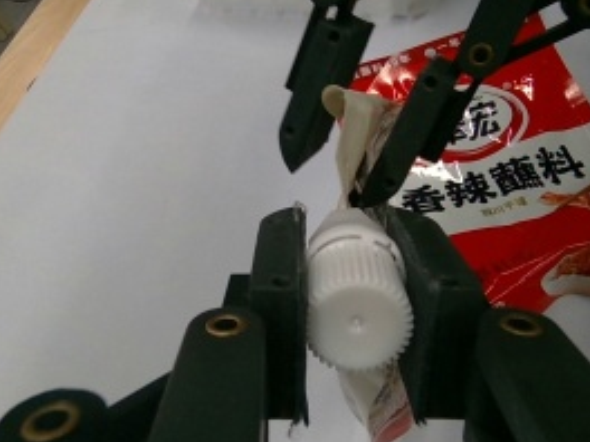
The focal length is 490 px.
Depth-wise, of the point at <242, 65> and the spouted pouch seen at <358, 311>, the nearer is the spouted pouch seen at <358, 311>.
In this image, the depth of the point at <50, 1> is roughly 52.4 cm.
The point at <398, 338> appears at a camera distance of 8.6 cm.
